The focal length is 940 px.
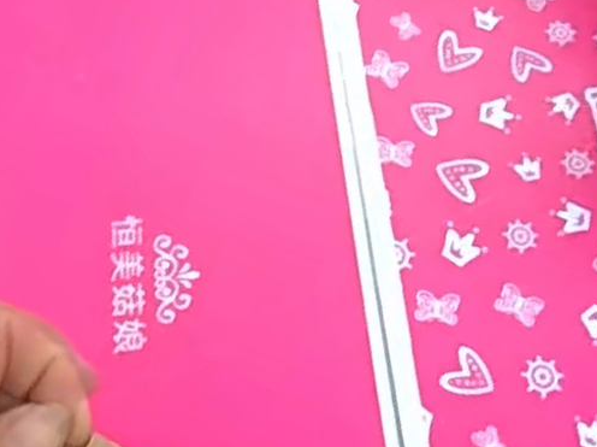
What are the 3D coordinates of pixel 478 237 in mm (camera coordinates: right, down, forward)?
(78, 6, 406)

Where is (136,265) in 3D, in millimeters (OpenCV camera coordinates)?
(-68, 17, 405)

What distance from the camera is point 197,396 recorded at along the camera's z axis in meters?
0.384

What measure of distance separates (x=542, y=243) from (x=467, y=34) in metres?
0.111

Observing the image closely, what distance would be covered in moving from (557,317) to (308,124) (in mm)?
138

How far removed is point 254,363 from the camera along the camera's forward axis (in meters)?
0.389

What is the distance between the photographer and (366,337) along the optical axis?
0.390 metres

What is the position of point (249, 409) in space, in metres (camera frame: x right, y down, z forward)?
(-0.019, 0.073, 0.382)

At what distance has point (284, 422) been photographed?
0.379 meters

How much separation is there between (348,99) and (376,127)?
19 millimetres

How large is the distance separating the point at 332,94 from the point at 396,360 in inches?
5.03

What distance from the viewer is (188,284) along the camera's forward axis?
0.402 meters

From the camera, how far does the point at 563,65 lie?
1.446 feet

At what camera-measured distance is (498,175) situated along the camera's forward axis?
418 millimetres

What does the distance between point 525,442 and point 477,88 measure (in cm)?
16.1

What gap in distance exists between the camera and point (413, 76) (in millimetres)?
439

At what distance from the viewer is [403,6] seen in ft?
1.488
